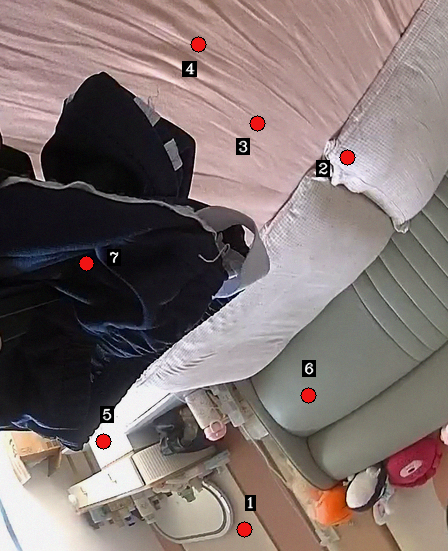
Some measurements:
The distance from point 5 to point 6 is 93.8cm.
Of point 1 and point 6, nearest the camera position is point 6.
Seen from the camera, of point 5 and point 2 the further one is point 5.
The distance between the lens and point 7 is 9.3cm.
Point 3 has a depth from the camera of 39.1cm.
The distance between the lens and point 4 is 26.5cm.
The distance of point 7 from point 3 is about 35.3cm.
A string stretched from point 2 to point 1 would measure 164.1cm.
